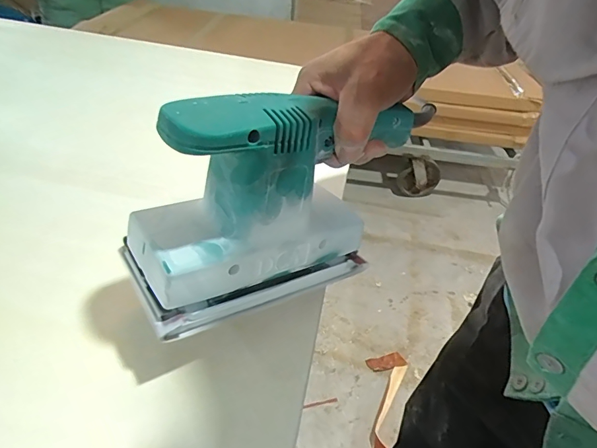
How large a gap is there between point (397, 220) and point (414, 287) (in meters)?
0.35

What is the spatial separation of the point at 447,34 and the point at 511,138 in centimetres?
172.1

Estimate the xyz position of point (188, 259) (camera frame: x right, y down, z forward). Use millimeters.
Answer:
(-71, 23, 267)

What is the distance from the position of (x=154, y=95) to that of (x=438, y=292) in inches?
48.45

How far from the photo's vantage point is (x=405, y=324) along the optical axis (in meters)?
1.40

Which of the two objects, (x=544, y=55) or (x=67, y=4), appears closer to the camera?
(x=544, y=55)

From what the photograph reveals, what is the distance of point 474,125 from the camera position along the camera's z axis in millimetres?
1803

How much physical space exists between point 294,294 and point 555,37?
0.24m

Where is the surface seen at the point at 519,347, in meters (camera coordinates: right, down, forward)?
(0.229, 0.128, 0.425)

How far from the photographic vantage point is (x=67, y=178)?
456 mm

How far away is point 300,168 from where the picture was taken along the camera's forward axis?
28.3 centimetres

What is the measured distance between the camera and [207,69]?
28.38 inches

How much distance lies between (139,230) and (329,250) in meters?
0.15

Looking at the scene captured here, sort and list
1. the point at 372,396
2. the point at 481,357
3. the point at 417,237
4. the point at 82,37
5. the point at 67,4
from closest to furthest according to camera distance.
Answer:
the point at 481,357 → the point at 82,37 → the point at 372,396 → the point at 417,237 → the point at 67,4

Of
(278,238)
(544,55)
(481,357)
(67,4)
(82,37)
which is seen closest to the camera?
(544,55)

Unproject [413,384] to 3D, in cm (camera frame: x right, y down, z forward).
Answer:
(34.0, 47.5, 121.3)

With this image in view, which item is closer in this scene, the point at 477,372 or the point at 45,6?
the point at 477,372

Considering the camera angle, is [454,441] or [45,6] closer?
[454,441]

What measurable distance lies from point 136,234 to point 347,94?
18.0 centimetres

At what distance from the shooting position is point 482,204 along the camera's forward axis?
1986 mm

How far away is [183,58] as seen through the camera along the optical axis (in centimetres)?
75.3

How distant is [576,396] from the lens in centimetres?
25.8

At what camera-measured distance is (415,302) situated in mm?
1479
